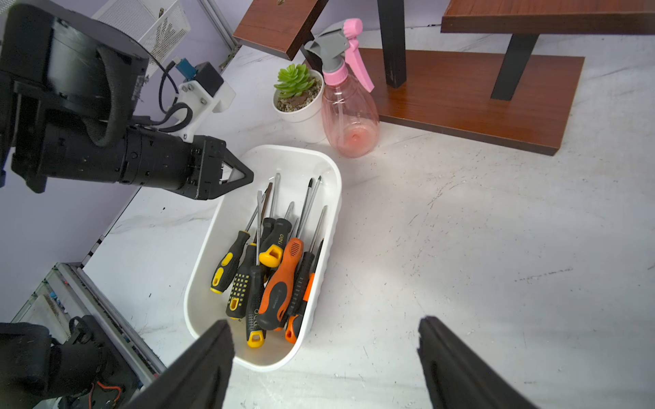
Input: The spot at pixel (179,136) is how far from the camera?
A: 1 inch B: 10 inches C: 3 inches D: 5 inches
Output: B
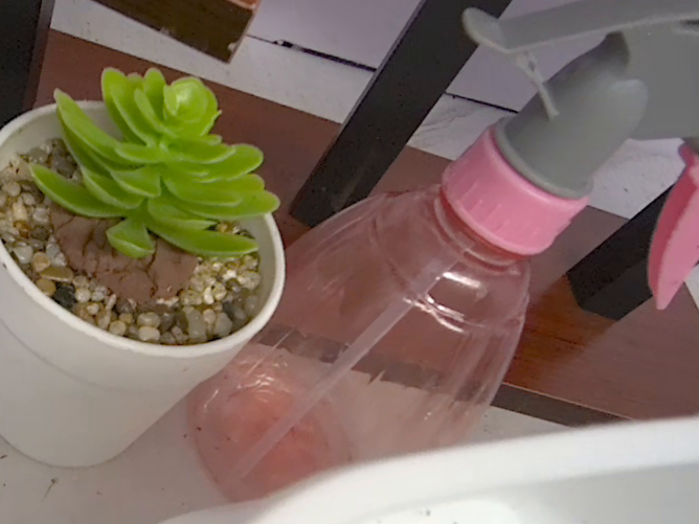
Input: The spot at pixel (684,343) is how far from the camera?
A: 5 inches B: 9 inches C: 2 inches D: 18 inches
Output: D
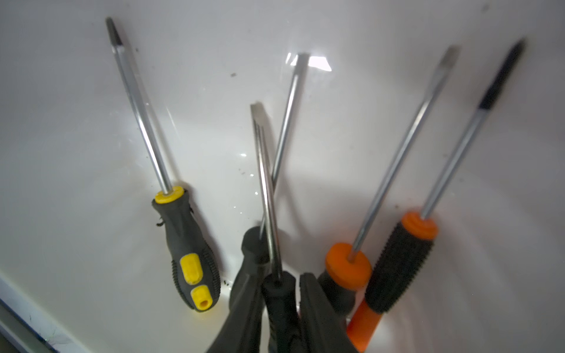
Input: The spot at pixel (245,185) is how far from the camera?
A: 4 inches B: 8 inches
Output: A
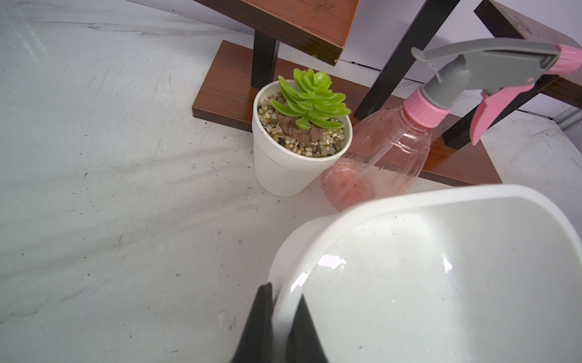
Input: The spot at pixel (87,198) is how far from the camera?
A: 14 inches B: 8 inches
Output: B
